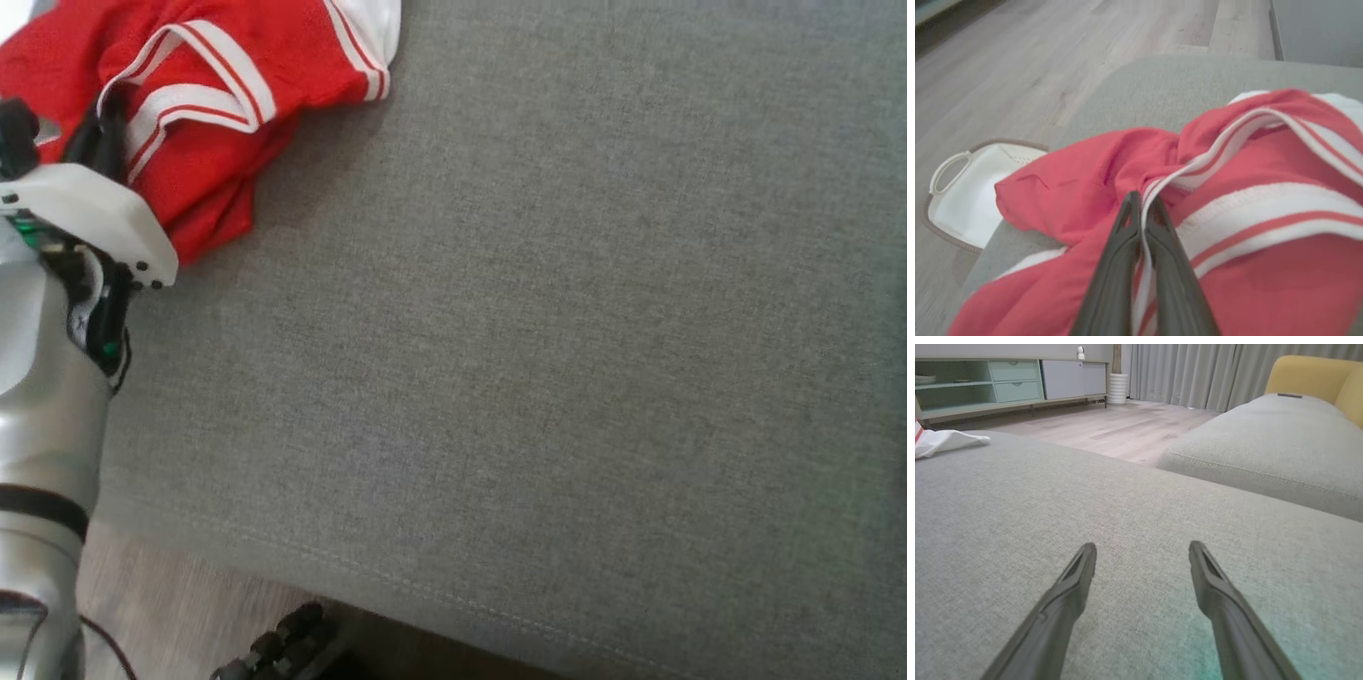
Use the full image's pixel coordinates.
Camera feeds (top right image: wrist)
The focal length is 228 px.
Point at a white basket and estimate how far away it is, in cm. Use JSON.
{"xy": [965, 195], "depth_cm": 49.2}
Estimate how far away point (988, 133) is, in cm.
77.2
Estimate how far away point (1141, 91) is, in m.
0.232
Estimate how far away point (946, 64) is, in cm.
107.9
